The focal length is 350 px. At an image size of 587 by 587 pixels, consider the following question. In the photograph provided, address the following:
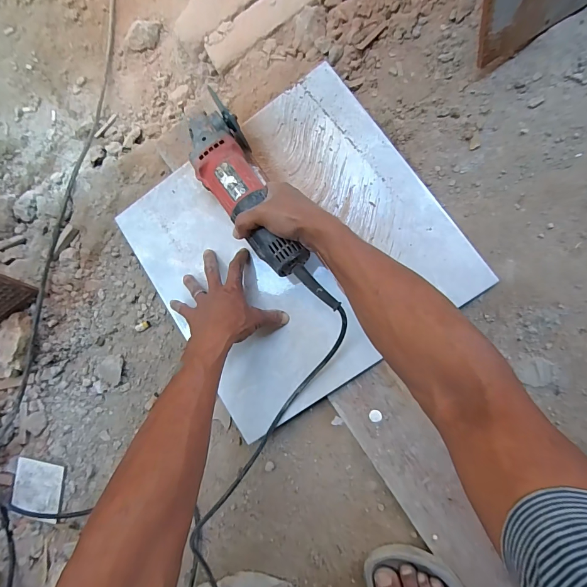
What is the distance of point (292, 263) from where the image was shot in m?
0.424

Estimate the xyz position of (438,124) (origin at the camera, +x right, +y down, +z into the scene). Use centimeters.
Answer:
(20.3, -23.6, 48.8)

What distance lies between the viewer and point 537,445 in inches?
8.16

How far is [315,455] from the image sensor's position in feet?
1.637

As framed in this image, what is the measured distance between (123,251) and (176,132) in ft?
0.694

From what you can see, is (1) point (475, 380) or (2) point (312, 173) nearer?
(1) point (475, 380)

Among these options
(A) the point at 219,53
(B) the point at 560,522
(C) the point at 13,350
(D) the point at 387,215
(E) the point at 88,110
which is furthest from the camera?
(E) the point at 88,110

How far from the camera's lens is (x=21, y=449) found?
57.3 cm

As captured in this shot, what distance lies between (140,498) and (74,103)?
0.848m

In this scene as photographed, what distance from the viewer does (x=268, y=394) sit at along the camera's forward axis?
0.487 metres

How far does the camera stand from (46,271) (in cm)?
57.8

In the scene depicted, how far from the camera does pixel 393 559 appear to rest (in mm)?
446

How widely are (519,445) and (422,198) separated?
13.70 inches

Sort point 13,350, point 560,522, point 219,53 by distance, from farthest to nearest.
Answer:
1. point 219,53
2. point 13,350
3. point 560,522

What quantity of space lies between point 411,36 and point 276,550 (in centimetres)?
76.4

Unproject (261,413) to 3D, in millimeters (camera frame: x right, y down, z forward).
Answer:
(-44, 167, 485)

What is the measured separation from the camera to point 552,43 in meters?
0.463

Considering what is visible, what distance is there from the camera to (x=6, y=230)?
0.607 meters

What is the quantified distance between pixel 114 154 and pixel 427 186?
57.7cm

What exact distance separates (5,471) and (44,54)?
86.4 centimetres

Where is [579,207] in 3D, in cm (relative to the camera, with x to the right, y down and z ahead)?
(37.0, -11.1, 45.4)

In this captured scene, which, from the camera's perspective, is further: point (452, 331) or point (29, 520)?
point (29, 520)
